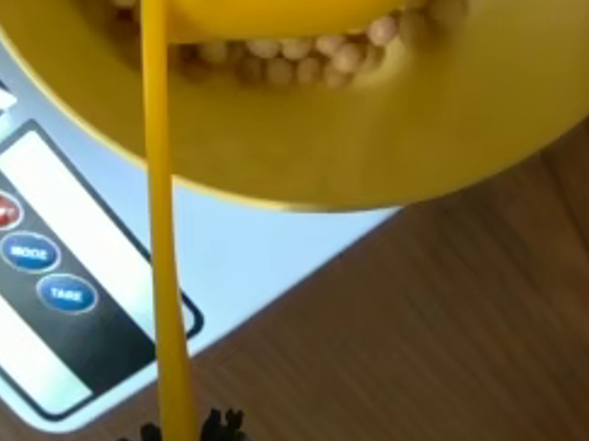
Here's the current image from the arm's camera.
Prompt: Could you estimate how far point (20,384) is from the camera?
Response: about 8.0 inches

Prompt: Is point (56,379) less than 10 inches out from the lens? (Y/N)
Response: Y

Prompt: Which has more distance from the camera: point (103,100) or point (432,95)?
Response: point (432,95)

